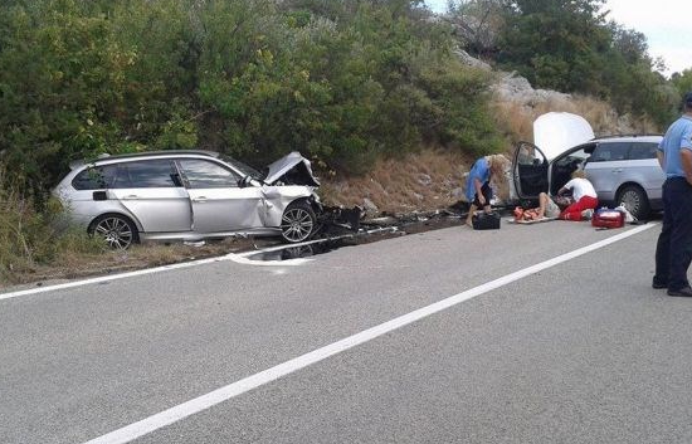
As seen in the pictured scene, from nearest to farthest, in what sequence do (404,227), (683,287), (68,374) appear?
(68,374), (683,287), (404,227)

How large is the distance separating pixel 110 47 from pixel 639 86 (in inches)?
1220

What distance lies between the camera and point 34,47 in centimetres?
1277

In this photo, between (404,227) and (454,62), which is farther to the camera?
(454,62)

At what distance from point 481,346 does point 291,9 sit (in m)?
24.4

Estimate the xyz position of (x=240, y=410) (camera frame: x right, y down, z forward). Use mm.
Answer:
(-691, 1241, 5392)

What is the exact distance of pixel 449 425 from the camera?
5.09 meters

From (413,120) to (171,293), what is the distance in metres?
14.5

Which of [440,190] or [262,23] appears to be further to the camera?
[440,190]

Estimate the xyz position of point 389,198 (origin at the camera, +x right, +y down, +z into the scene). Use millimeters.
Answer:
(1046, -576, 19805)

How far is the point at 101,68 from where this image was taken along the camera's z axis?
46.9 feet

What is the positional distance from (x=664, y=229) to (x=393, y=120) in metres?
13.3

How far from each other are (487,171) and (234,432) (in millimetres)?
11473

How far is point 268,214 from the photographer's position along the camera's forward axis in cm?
1323

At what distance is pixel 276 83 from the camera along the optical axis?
626 inches

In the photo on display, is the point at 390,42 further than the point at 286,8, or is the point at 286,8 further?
the point at 286,8

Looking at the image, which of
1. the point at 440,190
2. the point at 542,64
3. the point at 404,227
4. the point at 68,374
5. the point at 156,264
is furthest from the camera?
the point at 542,64

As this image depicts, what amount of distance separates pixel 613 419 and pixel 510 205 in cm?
1427

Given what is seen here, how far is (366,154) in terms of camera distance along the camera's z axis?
768 inches

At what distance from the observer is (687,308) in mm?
8249

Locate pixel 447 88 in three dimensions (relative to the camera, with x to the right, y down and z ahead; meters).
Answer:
(2.82, -3.71, 22.87)

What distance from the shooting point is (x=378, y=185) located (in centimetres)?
1994

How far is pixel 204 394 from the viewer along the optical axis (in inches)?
225
